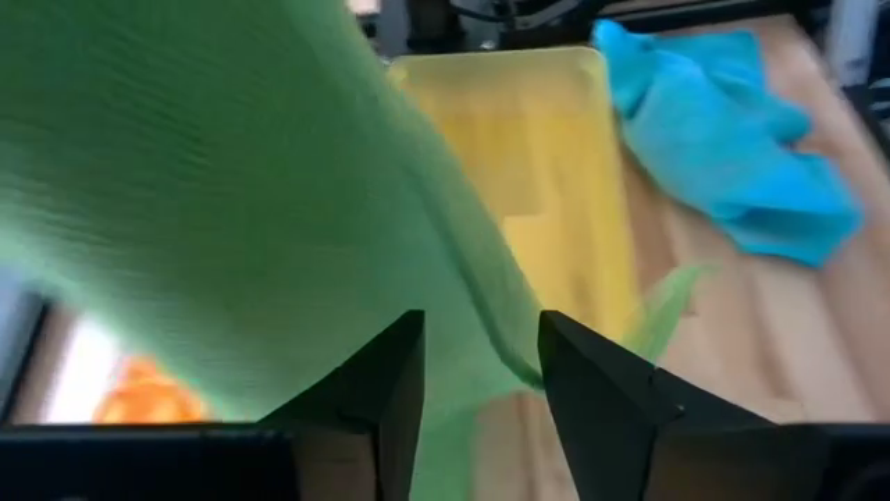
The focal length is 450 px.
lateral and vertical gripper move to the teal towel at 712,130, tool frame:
7.6 inches right and 1.1 inches up.
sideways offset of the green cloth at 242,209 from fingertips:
2.5 inches left.
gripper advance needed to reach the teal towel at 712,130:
10.2 inches.
